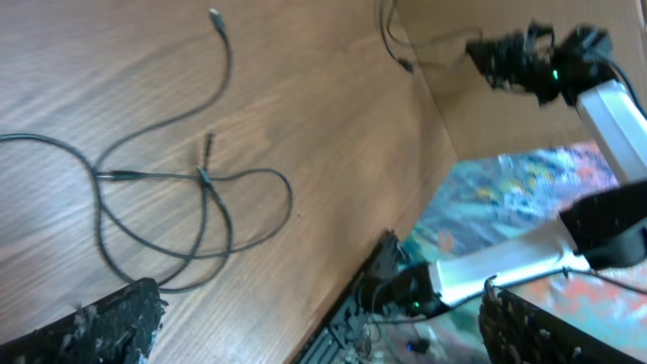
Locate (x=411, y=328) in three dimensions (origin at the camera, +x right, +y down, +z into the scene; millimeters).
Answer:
(465, 775, 1741)

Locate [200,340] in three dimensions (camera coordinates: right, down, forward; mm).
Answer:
(-164, 209, 431)

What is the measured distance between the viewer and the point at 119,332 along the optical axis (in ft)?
0.25

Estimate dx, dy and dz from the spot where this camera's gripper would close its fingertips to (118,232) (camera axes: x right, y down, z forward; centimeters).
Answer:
(-24.1, 2.5, 28.8)

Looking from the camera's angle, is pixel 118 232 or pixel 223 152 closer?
pixel 118 232

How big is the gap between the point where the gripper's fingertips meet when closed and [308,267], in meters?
0.48

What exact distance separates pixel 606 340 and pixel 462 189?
2.233 ft

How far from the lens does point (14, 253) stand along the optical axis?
323 millimetres

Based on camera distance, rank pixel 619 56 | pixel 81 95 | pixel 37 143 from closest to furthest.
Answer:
pixel 37 143, pixel 81 95, pixel 619 56

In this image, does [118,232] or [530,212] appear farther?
[530,212]

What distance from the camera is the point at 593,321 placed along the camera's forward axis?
1.05 metres

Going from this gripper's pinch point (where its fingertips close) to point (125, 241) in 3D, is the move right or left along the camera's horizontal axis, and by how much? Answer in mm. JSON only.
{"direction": "left", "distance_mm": 235}

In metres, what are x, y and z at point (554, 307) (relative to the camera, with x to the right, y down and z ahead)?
(0.785, 0.428, 1.109)

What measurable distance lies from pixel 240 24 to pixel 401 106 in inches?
17.07

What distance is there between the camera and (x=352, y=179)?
0.66 m

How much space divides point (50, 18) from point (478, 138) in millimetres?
918

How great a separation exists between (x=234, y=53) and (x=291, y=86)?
0.11 metres

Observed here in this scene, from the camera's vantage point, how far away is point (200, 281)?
440 millimetres

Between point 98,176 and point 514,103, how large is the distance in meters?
0.87

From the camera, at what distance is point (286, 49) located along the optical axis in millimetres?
583

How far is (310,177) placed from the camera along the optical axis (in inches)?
23.16

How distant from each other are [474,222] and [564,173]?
32.8cm

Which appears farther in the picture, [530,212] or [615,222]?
[530,212]

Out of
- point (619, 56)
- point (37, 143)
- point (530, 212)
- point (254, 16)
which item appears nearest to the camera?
point (37, 143)

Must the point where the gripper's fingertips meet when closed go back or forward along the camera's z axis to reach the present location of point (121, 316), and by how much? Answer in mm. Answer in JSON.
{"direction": "back", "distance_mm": 18}

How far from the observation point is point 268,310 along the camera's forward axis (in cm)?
50.2

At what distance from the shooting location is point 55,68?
1.179 ft
